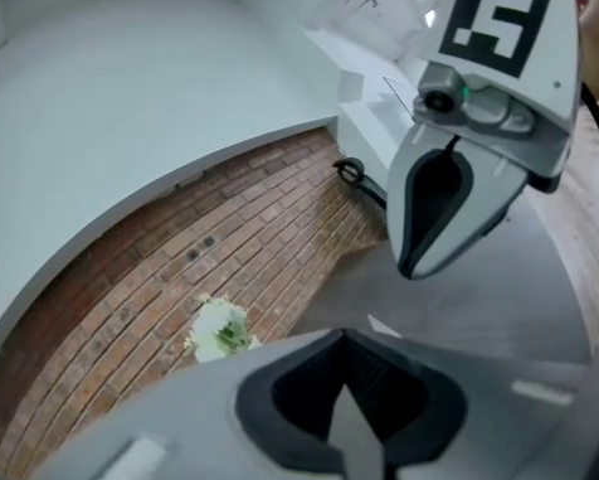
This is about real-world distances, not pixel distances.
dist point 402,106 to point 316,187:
84.1 in
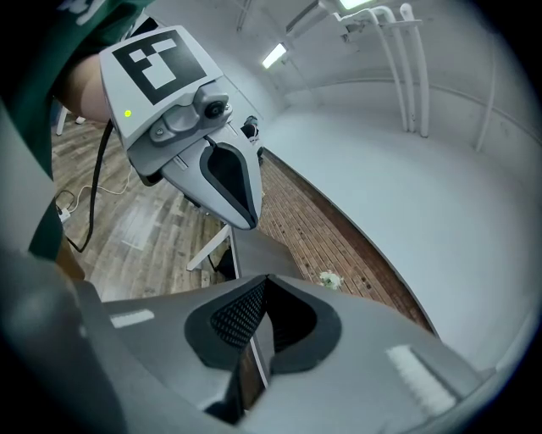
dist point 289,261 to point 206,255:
29.4 in
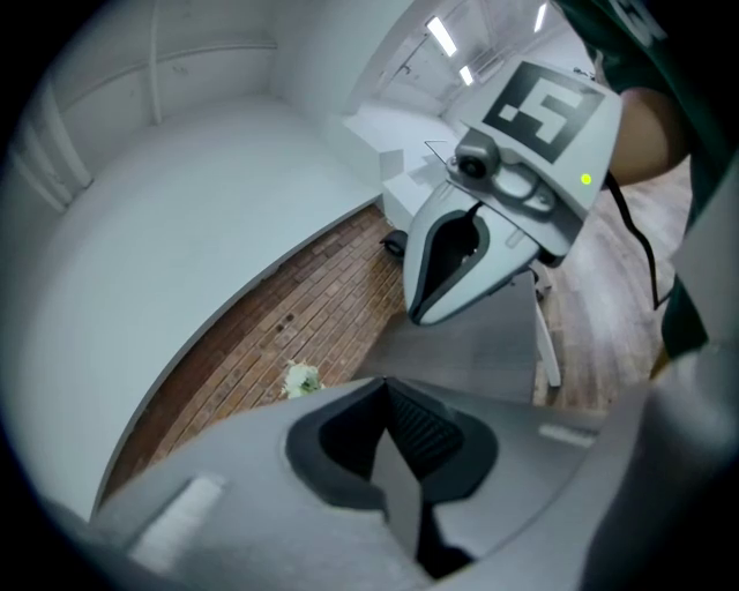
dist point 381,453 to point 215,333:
32.4 in
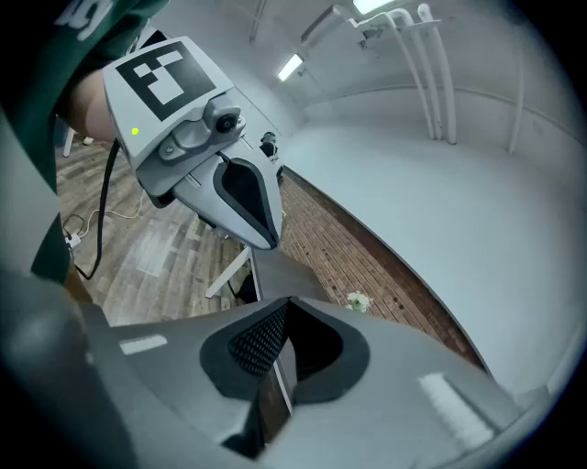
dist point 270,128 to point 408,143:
140.0 in
